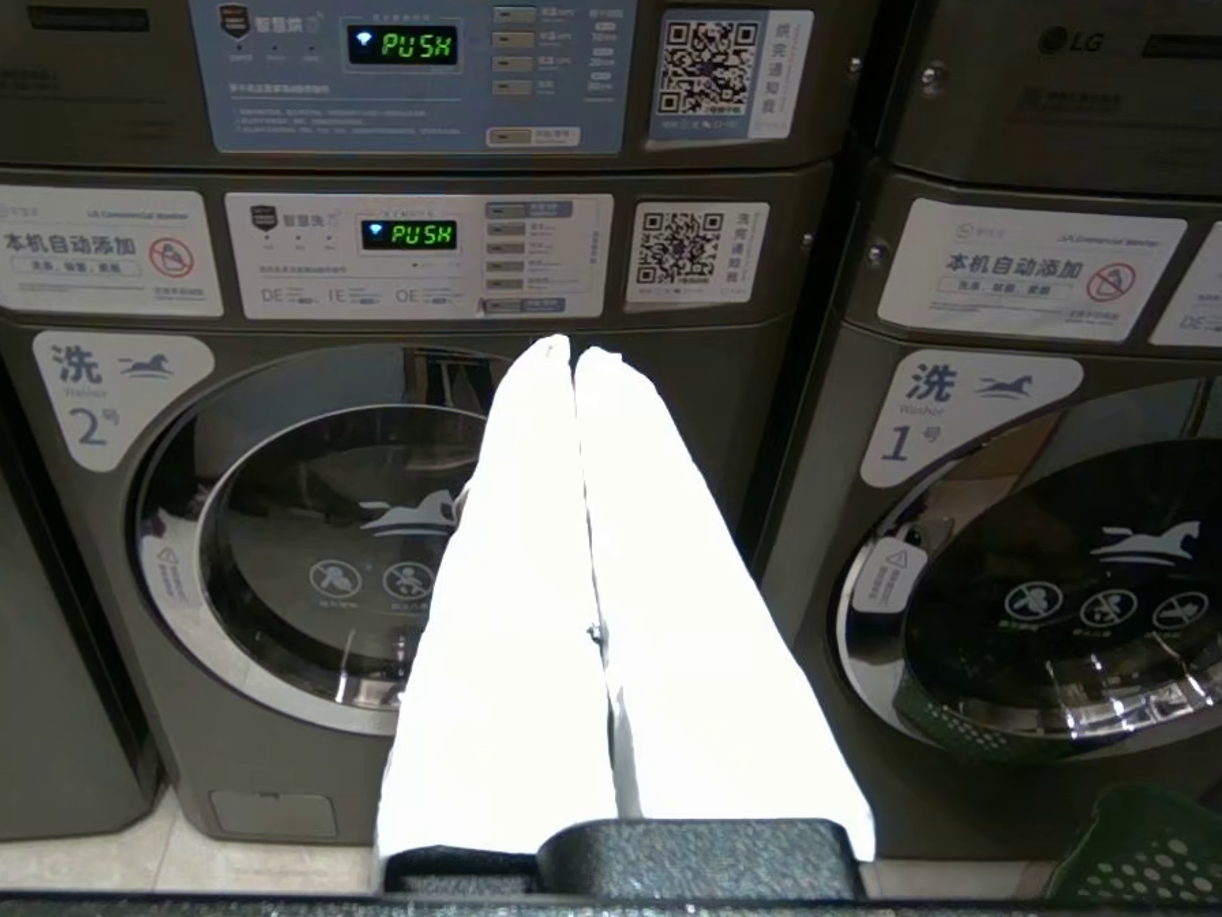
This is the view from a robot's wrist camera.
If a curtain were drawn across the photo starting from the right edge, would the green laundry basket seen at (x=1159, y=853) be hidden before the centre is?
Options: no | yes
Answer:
yes
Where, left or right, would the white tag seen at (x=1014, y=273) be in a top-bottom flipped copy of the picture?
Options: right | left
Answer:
right
